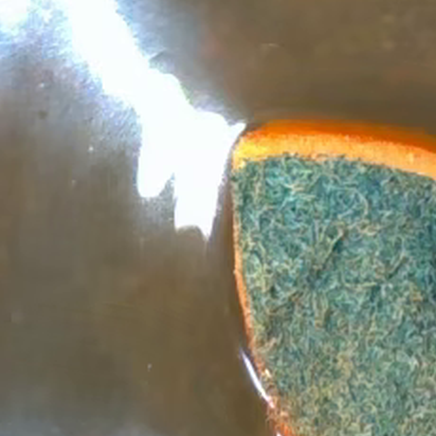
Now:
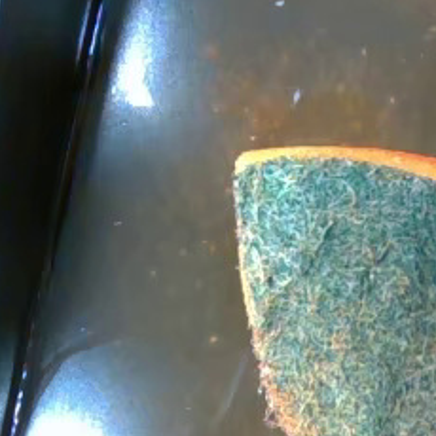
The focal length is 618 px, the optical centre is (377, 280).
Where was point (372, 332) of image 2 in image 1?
moved
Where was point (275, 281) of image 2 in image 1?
moved
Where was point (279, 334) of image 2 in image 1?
moved
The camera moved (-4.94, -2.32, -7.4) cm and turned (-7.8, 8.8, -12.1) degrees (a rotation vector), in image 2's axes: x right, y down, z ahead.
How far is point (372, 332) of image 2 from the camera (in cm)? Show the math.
Match in image 1: it moved, so can't triangulate
Depth by eye ≈ 8.1 cm
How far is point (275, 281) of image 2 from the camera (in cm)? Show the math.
Match in image 1: it moved, so can't triangulate
Depth by eye ≈ 8.4 cm
